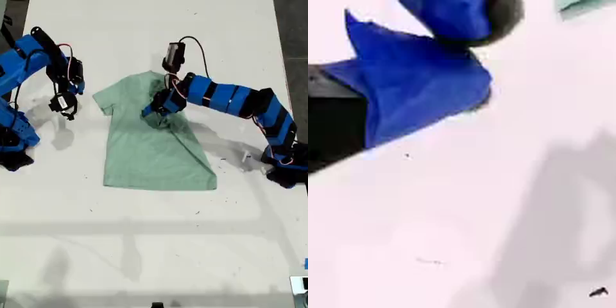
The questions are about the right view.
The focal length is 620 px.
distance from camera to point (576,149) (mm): 156
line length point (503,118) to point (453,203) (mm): 30
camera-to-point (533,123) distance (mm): 163
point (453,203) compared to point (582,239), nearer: point (582,239)
